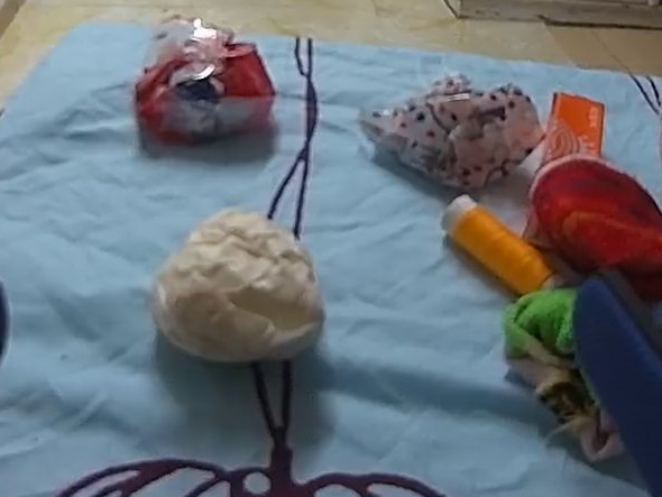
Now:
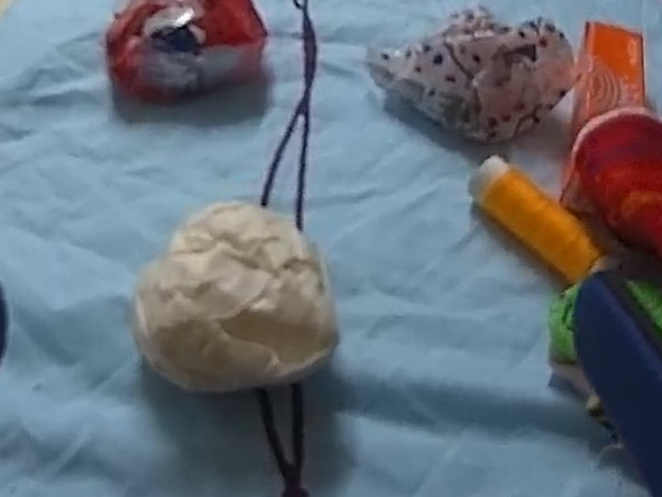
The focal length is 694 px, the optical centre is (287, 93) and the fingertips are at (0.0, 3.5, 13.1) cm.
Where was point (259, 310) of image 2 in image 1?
[260, 288]
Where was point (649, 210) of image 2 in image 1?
[585, 226]
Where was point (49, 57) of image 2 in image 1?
[84, 100]
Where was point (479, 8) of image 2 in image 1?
[459, 77]
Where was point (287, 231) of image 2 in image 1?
[286, 234]
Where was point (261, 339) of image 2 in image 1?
[261, 311]
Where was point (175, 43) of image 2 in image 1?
[197, 92]
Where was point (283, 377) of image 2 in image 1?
[276, 348]
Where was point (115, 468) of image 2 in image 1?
[126, 424]
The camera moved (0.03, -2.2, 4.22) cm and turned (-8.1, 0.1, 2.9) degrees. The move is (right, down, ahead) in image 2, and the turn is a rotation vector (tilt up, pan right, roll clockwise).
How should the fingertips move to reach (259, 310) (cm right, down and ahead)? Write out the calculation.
Same point in image 1: (260, 288)
Lens distortion: small
With the camera's turn undone = (260, 288) rotated by (8.1, -0.1, -2.9) degrees = (267, 187)
Parallax in y = 187 − 310 = -123 px
Pixels from centre = 187 − 93 = 94 px
Depth = (focal length × move down − pixels from centre × move ahead) ÷ parallax = (694 × (-2.2) − 94 × 4.22) ÷ (-123) = (-1526.8 − 396.68) ÷ (-123) = -1923.48 ÷ (-123) = 15.6 cm
Right of the camera ≈ -0.6 cm
Down from the camera ≈ 5.1 cm
From the fingertips = (right, down, depth) − fingertips = (-0.6, 5.1, 15.6) − (0.0, 3.5, 13.1) = (-0.6, 1.6, 2.5) cm
Between the fingers? no
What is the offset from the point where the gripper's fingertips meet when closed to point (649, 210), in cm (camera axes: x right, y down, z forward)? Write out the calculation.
Same point in image 1: (585, 226)
Lens distortion: noticeable, but triangulation still works here
With the camera's turn undone = (585, 226) rotated by (8.1, -0.1, -2.9) degrees = (583, 111)
Parallax in y = 111 − 210 = -99 px
Pixels from centre = 111 − 93 = 18 px
Depth = (focal length × move down − pixels from centre × move ahead) ÷ parallax = (694 × (-2.2) − 18 × 4.22) ÷ (-99) = (-1526.8 − 75.96) ÷ (-99) = -1602.76 ÷ (-99) = 16.2 cm
Right of the camera ≈ 9.4 cm
Down from the camera ≈ 3.1 cm
From the fingertips = (right, down, depth) − fingertips = (9.4, 3.1, 16.2) − (0.0, 3.5, 13.1) = (9.4, -0.4, 3.1) cm
Between the fingers? no
